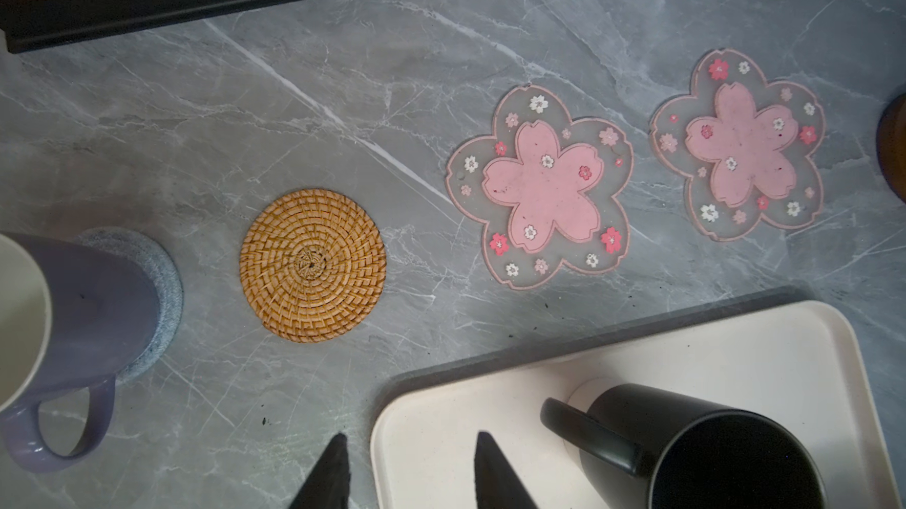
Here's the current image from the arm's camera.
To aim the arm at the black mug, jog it 0.181 metres to the right and 0.119 metres down.
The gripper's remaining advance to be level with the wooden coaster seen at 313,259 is 0.170 metres.
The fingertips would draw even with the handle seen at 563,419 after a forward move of 0.067 metres.
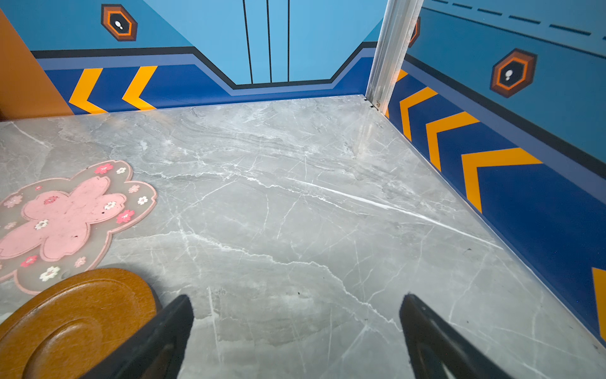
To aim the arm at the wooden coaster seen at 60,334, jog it 0.163 metres to the left and 0.068 metres down.
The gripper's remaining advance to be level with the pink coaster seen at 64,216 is 0.120 metres.
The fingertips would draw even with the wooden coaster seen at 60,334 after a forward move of 0.028 metres.
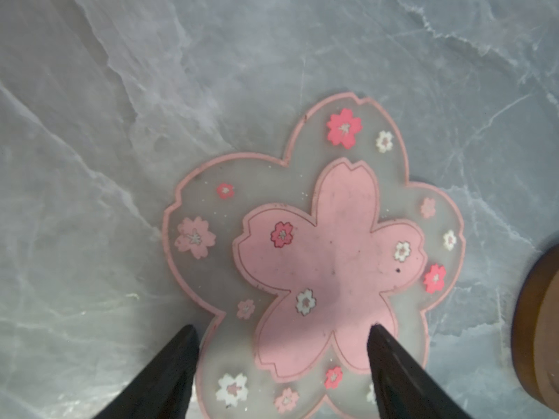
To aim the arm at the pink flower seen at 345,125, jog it 0.032 metres to the right and 0.068 metres up.
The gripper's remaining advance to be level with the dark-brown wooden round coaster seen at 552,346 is 0.032 metres.
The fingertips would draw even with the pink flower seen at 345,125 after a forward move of 0.054 metres.
